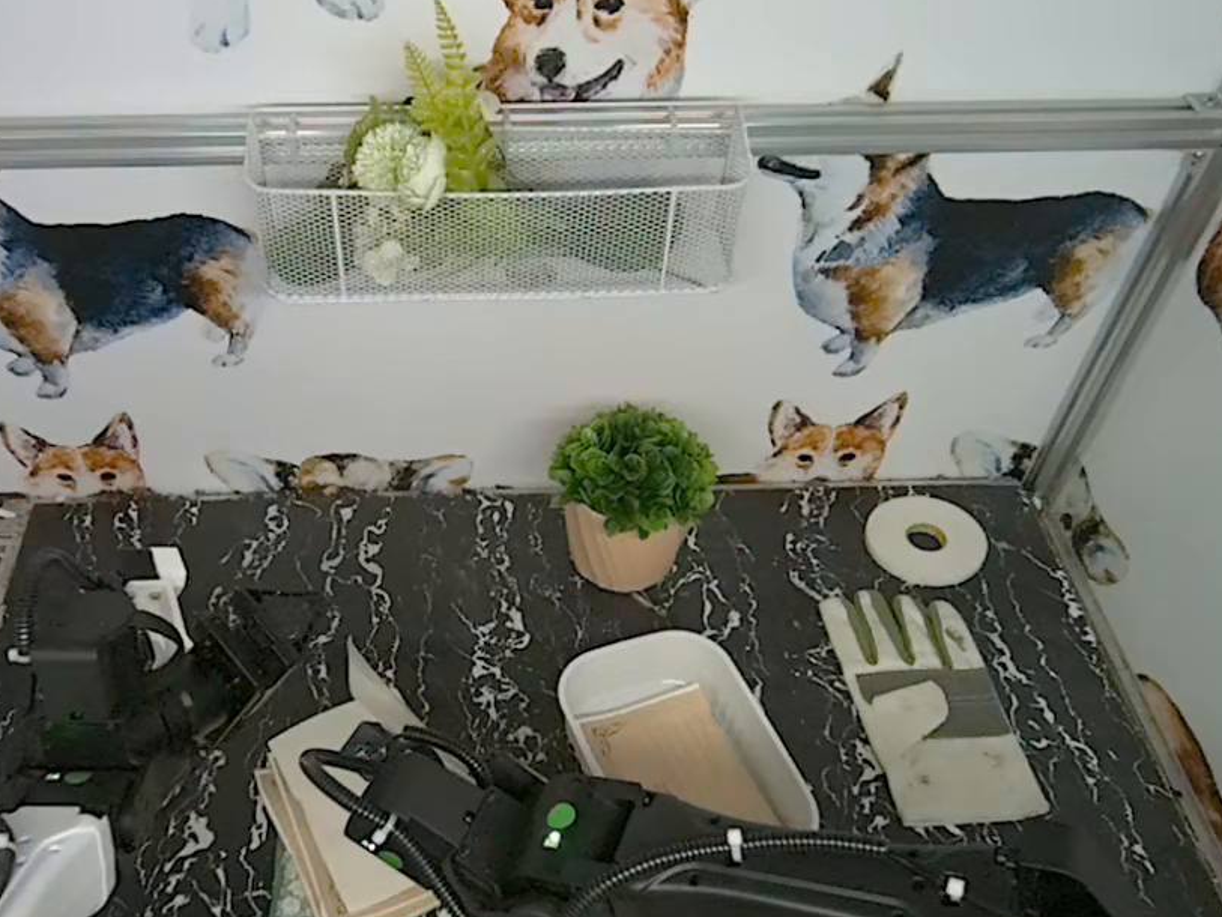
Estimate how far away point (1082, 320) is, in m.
1.123
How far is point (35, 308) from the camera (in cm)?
108.7
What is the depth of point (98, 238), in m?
1.035
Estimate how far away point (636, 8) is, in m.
0.892
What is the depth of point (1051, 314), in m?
1.117
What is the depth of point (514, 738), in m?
1.038
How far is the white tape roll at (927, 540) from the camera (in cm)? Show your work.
Actual size ≈ 11.7 cm
Edges: (887, 501), (967, 580)
Size in pixels = √((967 − 887)² + (580 − 501)²) = 112 px
Focal length ≈ 1120 px
Depth = focal length × actual size ÷ size in pixels = 1120 × 11.7 ÷ 112 = 117.0 cm
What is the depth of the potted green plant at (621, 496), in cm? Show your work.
Actual size ≈ 15.1 cm
Edges: (548, 459), (694, 532)
Size in pixels = √((694 − 548)² + (532 − 459)²) = 163 px
Depth = focal length × actual size ÷ size in pixels = 1120 × 15.1 ÷ 163 = 103.8 cm
